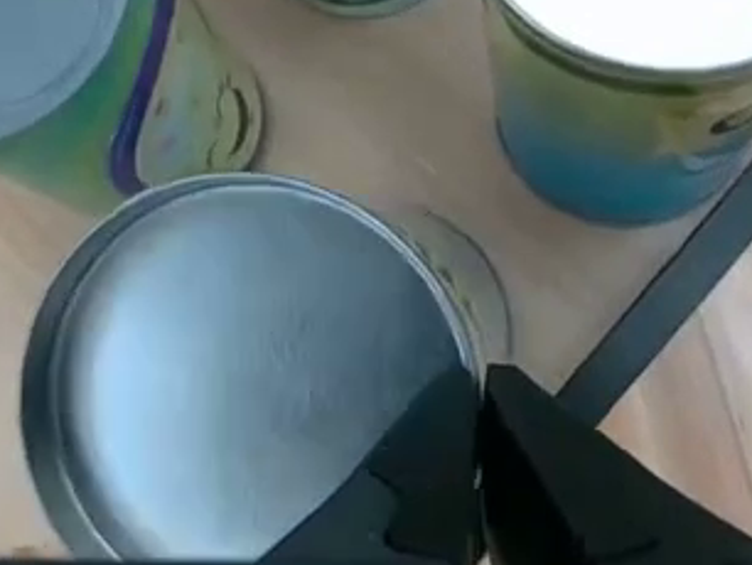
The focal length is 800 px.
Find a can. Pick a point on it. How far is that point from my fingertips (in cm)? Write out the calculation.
Where the fingertips would meet: at (484, 400), depth ≈ 10.9 cm
Can: at (249, 323), depth ≈ 12.0 cm
Ahead = object depth - fingertip depth = 12.0 - 10.9 = 1.1 cm
Right of the fingertips ≈ -3.4 cm
Down from the fingertips ≈ -1.0 cm
Total distance = √(ahead² + right² + down²) = √(1.1² + (-3.4)² + (-1.0)²) = 3.7 cm
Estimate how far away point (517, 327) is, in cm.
20.5
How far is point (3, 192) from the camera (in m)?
0.239
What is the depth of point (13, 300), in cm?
23.2
